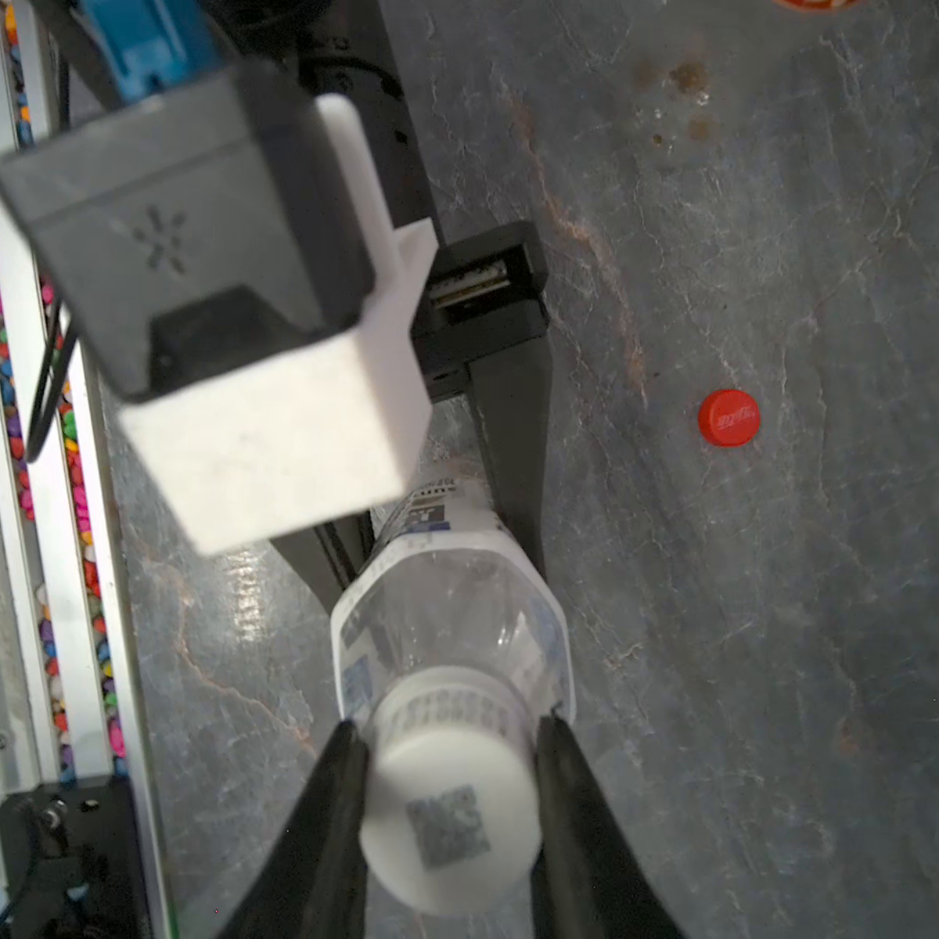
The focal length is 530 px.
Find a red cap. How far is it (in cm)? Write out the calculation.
Location: (728, 417)
Edges: (697, 418), (760, 418)
Apparent span = 760 − 697 = 63 px
Real span ≈ 3.2 cm
Depth = focal length × real span / apparent span = 530 × 3.2 / 63 = 26.9 cm
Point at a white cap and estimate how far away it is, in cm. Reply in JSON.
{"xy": [447, 820], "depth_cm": 8.2}
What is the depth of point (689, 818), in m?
0.306
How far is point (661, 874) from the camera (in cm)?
30.8
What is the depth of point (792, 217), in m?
0.290
